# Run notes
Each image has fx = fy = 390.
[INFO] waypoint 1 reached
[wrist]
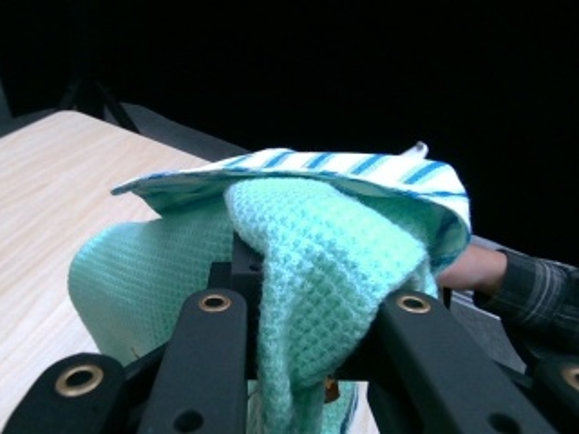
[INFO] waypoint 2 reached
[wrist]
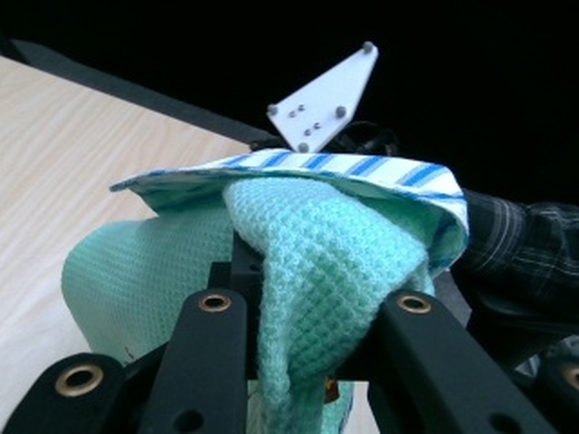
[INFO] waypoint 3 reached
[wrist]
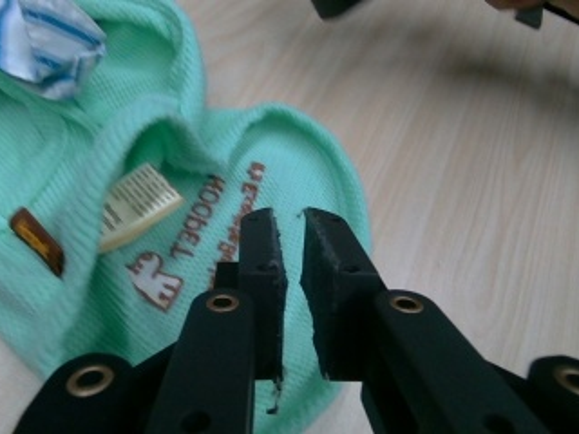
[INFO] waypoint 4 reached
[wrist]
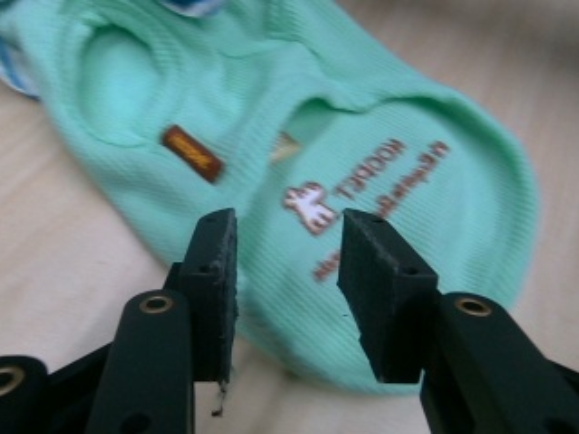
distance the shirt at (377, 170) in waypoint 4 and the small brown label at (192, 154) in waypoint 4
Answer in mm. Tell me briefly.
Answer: About 82 mm apart.
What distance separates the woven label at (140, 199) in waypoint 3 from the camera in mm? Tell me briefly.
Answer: Around 147 mm.
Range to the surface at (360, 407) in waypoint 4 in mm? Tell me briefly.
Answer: Somewhere near 140 mm.
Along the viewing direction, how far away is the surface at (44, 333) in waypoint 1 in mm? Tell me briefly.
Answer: About 309 mm from the camera.
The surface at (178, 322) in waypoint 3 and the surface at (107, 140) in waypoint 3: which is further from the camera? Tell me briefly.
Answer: The surface at (178, 322) in waypoint 3, it's more distant.
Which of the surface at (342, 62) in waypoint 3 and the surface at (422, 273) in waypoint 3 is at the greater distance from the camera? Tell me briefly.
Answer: I'd go with the surface at (342, 62) in waypoint 3.
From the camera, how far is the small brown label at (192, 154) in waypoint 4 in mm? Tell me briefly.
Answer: The small brown label at (192, 154) in waypoint 4 sits about 151 mm away.
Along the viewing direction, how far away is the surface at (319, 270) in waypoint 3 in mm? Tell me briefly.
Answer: Roughly 93 mm.
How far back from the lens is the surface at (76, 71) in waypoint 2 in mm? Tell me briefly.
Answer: The camera is 1184 mm from the surface at (76, 71) in waypoint 2.
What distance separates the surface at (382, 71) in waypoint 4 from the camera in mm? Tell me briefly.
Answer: Depth: 201 mm.
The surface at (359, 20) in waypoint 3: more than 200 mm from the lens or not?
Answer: yes
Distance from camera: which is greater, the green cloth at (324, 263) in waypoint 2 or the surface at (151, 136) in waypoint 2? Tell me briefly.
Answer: The surface at (151, 136) in waypoint 2, by depth.
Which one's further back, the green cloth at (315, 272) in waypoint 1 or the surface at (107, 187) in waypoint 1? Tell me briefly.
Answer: I think the surface at (107, 187) in waypoint 1.
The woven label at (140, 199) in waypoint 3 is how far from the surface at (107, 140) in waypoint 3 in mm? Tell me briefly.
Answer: Close to 46 mm.
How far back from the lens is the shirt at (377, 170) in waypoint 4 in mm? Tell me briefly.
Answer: I'd estimate 179 mm.
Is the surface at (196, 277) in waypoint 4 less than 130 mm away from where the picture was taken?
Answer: yes
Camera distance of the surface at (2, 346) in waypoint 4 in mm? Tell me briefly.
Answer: About 125 mm.
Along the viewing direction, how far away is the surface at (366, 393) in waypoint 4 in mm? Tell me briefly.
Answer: Approximately 141 mm.
